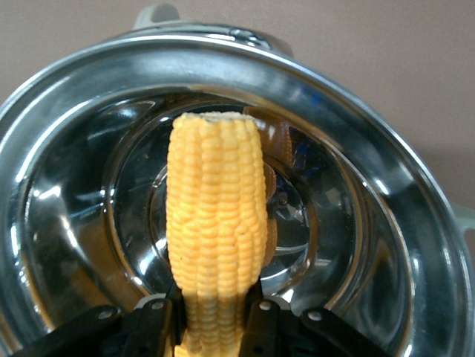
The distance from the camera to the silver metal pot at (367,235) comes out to 16 cm.
